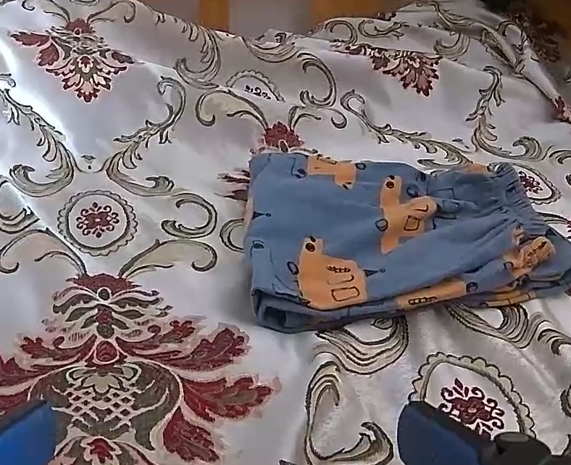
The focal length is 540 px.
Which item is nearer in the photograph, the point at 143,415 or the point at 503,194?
the point at 143,415

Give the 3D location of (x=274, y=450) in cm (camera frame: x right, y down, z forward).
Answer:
(-0.3, 9.8, 23.0)

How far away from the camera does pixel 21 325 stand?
0.969ft

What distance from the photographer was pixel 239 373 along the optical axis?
0.882 feet

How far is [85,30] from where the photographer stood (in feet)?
2.06

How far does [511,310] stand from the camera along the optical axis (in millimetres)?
322

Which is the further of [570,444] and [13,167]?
[13,167]

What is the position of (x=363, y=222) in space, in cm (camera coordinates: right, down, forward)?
(5.4, -0.7, 37.3)

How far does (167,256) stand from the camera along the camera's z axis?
379mm

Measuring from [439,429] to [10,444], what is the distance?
9.7 centimetres

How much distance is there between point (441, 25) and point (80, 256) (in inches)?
23.95

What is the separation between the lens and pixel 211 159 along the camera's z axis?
0.53 m

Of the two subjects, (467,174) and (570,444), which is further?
(467,174)

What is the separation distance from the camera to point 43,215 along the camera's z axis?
0.40 m

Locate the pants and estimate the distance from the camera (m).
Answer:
(396,239), 0.365 m

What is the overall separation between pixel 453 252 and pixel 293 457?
0.568ft

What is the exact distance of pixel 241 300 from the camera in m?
0.33

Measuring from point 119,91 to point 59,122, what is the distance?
0.244 ft
